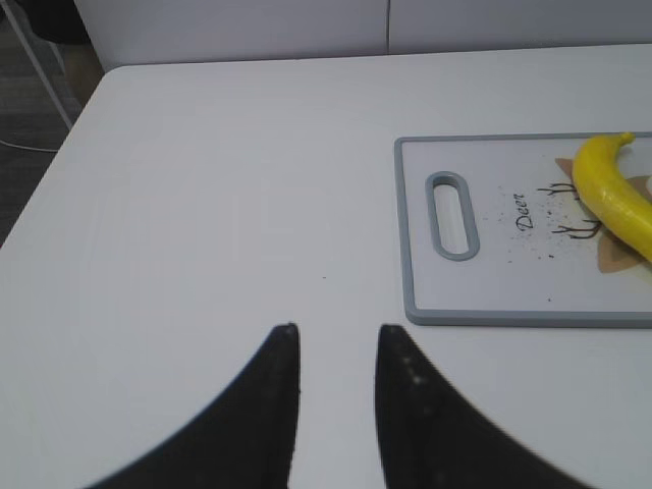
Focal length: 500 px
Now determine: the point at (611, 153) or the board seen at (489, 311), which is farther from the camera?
The point at (611, 153)
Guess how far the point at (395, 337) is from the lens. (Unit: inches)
Approx. 4.3 inches
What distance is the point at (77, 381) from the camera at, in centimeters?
Approx. 37.6 centimeters
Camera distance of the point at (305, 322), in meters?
Approx. 0.399 meters
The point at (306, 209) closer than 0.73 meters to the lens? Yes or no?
Yes
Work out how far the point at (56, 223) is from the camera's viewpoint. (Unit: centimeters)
Approx. 48.8 centimeters
